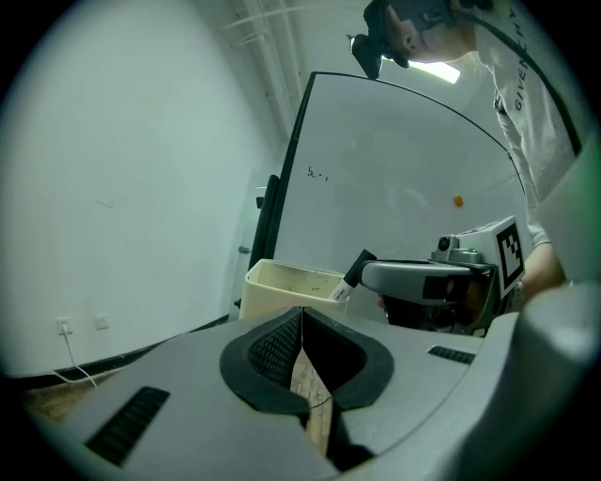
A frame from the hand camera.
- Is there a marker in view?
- Yes.
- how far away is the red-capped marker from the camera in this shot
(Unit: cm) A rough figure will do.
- No red-capped marker in view, so I can't say.
